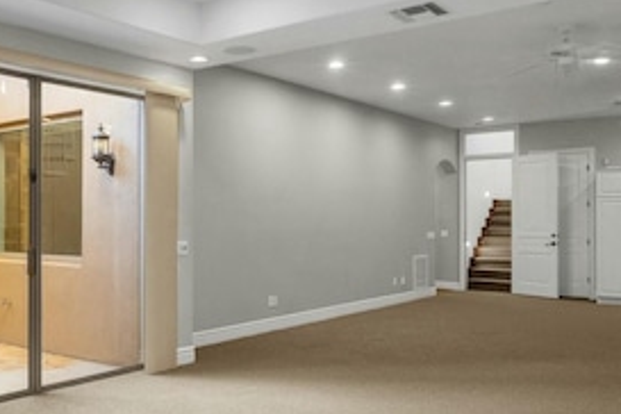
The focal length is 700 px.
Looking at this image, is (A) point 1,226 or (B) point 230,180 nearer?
(A) point 1,226

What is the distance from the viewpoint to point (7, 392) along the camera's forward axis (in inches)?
187

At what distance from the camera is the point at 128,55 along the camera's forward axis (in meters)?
5.54

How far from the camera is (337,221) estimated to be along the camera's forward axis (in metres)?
9.22

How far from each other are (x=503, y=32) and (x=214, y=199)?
295 cm

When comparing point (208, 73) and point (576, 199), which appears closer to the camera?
point (208, 73)

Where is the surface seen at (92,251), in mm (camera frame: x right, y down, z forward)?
(-1891, 384, 5844)

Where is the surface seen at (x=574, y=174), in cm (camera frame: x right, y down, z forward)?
(386, -49, 1176)

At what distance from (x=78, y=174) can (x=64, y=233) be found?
53cm

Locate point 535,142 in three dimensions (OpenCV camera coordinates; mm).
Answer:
(3370, -1002, 11963)

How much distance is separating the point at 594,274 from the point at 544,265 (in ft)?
2.23

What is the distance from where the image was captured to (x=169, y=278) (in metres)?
5.78

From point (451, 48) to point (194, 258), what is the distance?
121 inches

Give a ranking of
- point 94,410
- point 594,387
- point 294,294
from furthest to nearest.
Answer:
point 294,294
point 594,387
point 94,410

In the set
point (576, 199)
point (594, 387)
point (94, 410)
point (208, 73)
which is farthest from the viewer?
point (576, 199)

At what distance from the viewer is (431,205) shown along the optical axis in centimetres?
1202

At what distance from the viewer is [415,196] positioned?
11430 millimetres

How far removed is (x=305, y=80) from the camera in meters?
8.20

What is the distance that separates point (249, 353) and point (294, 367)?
0.67 meters

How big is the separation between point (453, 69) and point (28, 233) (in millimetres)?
4844

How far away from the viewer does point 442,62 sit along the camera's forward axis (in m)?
7.51

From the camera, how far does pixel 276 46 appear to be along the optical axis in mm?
5804
